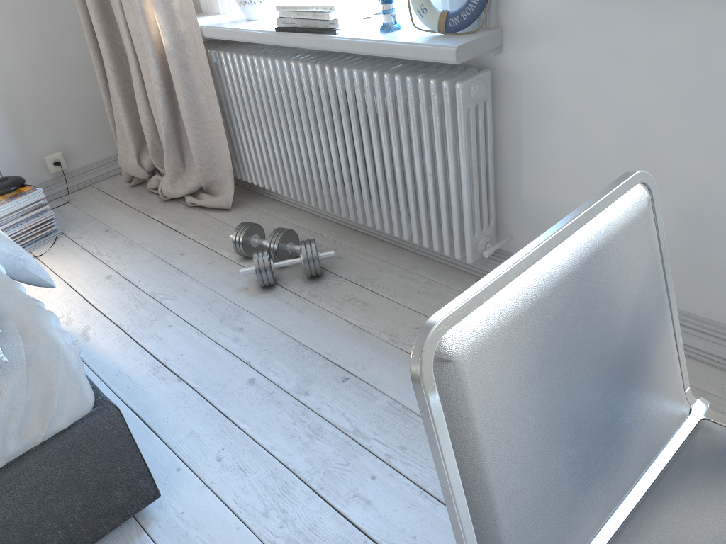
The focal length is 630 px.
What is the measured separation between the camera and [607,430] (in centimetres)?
72

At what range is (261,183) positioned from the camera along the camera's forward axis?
2586mm

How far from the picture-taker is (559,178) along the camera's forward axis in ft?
5.52

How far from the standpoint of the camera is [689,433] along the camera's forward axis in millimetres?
844

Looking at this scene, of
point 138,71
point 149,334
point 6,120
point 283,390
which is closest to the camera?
point 283,390

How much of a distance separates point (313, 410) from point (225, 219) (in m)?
1.27

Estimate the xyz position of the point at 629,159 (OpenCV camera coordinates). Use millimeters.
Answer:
(640, -298, 1510)

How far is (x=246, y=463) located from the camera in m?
1.49

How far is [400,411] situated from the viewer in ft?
5.13

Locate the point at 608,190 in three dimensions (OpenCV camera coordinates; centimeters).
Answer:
(27, -10, 69)

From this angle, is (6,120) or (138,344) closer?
(138,344)

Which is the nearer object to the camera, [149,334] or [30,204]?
[149,334]

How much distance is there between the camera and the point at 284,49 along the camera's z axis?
221 centimetres

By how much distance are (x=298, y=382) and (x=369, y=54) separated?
918mm

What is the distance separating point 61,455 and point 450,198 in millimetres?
1213

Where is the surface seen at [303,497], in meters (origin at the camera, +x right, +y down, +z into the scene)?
(-0.13, 0.47, 1.39)

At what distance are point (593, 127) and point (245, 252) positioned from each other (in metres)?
1.27

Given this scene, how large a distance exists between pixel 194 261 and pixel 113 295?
0.31m

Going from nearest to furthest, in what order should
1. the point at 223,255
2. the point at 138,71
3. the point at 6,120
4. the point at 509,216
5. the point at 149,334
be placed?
the point at 509,216 < the point at 149,334 < the point at 223,255 < the point at 138,71 < the point at 6,120

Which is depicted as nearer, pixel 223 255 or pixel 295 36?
pixel 295 36

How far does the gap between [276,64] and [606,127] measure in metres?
1.13

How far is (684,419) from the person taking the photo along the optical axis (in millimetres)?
850

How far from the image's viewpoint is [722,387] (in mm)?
1482
